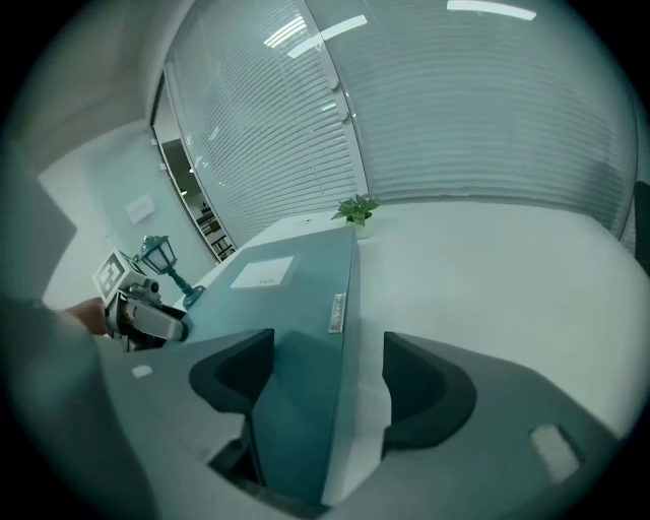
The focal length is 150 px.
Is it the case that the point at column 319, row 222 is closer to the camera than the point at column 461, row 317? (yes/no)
no
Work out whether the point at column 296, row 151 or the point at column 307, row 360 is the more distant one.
point at column 296, row 151
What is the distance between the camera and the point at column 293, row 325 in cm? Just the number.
12
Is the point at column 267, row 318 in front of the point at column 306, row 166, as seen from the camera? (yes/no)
yes
